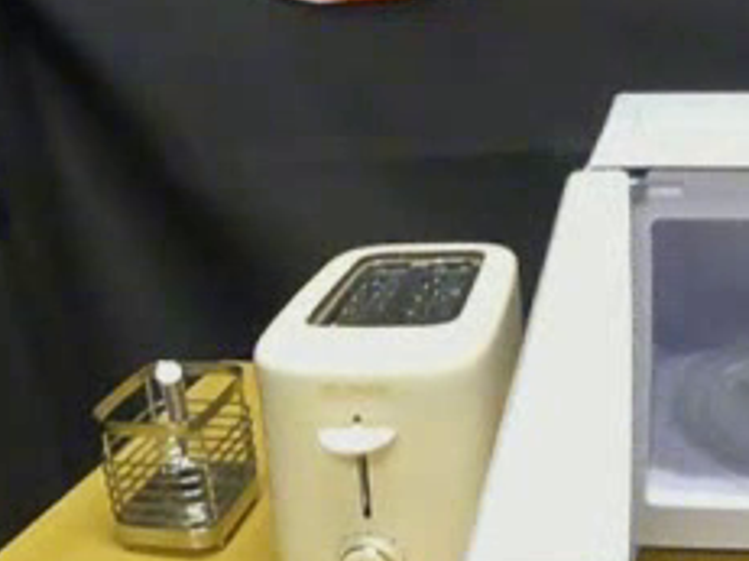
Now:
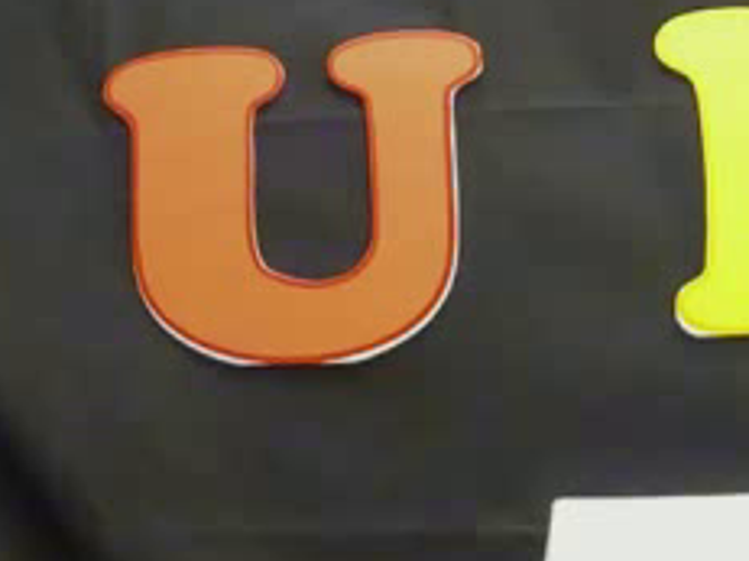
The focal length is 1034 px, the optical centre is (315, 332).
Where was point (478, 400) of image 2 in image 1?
[543, 32]
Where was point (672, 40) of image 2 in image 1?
out of view
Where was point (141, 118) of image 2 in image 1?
out of view
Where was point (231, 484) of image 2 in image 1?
[320, 126]
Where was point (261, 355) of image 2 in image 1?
out of view
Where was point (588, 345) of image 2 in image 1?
out of view
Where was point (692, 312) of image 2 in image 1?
out of view
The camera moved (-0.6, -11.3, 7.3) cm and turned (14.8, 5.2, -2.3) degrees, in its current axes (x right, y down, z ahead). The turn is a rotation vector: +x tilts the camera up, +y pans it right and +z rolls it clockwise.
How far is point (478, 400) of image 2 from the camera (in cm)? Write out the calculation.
In image 1: (543, 32)
Lens distortion: too large to triangulate
Depth ≈ 81.0 cm
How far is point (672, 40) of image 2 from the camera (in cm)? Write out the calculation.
In image 1: out of view, so can't triangulate
Depth ≈ 77.5 cm
